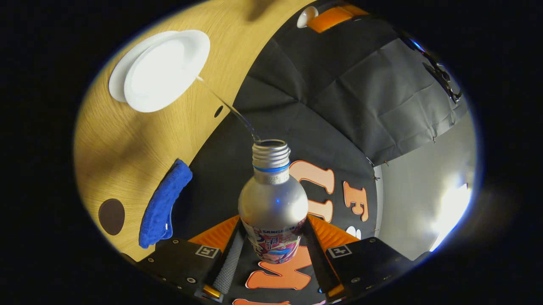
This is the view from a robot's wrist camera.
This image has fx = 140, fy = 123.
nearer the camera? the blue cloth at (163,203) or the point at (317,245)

It's the point at (317,245).

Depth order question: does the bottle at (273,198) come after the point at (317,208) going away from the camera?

No

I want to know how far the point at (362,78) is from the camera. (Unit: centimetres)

55.9 centimetres or so.

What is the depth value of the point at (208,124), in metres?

About 0.458 metres.

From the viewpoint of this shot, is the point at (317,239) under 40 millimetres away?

No

